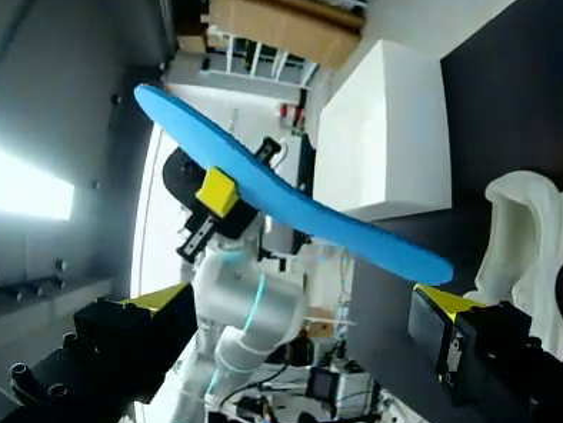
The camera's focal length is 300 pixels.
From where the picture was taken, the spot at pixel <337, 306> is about 280 cm away.
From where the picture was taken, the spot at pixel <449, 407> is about 37 cm away.
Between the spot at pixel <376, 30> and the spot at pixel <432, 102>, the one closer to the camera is the spot at pixel <432, 102>.
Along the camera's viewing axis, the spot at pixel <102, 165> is 443 cm out.
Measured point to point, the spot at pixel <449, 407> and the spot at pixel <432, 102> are 54 cm apart.
